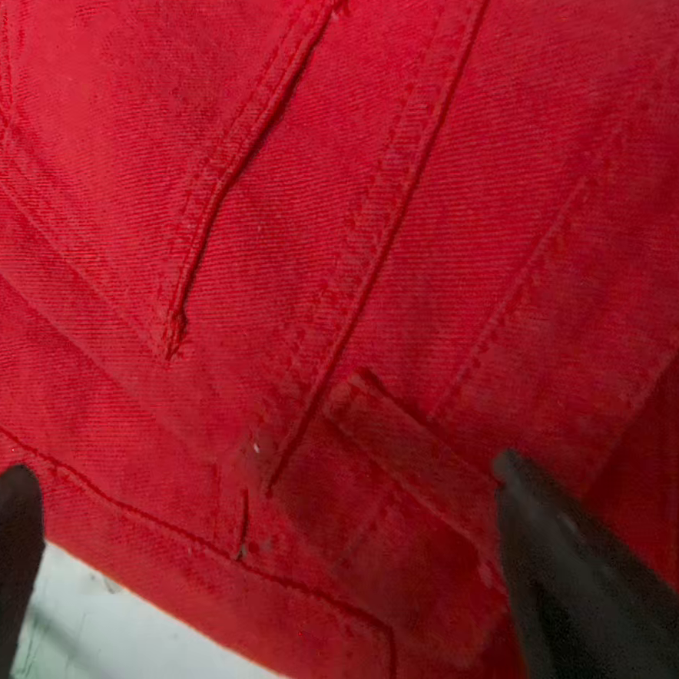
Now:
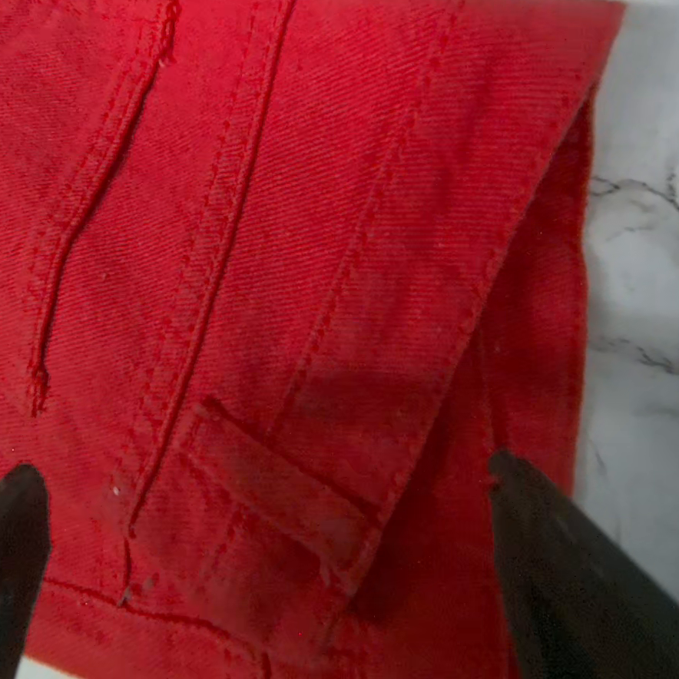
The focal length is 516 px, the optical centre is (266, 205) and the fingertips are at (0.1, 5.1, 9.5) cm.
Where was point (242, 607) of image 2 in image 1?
[391, 590]
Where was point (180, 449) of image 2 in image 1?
[329, 418]
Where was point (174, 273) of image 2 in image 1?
[337, 235]
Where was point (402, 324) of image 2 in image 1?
[599, 326]
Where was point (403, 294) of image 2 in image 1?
[604, 294]
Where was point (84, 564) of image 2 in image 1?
[198, 513]
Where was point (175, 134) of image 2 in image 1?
[345, 91]
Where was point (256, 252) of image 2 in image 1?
[431, 226]
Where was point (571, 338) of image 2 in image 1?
out of view
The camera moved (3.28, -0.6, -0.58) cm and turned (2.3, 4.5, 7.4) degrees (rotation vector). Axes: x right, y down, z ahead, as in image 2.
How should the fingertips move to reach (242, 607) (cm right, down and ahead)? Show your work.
In image 1: (391, 590)
Lens distortion: small
Without the rotation = (391, 590) rotated by (-2.3, -4.5, -7.4) degrees = (402, 598)
Disparity in x = 402 - 242 = 160 px
Pixels from centre = 402 - 266 = 136 px
Depth = (focal length * move right - pixels from centre * move ahead) / disparity = (516 * 3.28 - 136 * (-0.58)) / 160 = (1692.48 - (-78.88)) / 160 = 1771.36 / 160 = 11.1 cm
Right of the camera: about -0.5 cm
Down from the camera: about 8.1 cm
From the fingertips = (right, down, depth) - fingertips = (-0.5, 8.1, 11.1) - (0.1, 5.1, 9.5) = (-0.6, 3.0, 1.6) cm
Between the fingers? no
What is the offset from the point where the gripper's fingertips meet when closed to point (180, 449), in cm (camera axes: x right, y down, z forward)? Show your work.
In image 1: (329, 418)
Lens distortion: small
Without the rotation = (329, 418) rotated by (-2.3, -4.5, -7.4) degrees = (317, 433)
Disparity in x = 317 - 180 = 137 px
Pixels from centre = 317 - 266 = 51 px
Depth = (focal length * move right - pixels from centre * move ahead) / disparity = (516 * 3.28 - 51 * (-0.58)) / 137 = (1692.48 - (-29.58)) / 137 = 1722.06 / 137 = 12.6 cm
Right of the camera: about -2.1 cm
Down from the camera: about 5.6 cm
From the fingertips = (right, down, depth) - fingertips = (-2.1, 5.6, 12.6) - (0.1, 5.1, 9.5) = (-2.2, 0.5, 3.1) cm
Between the fingers? no
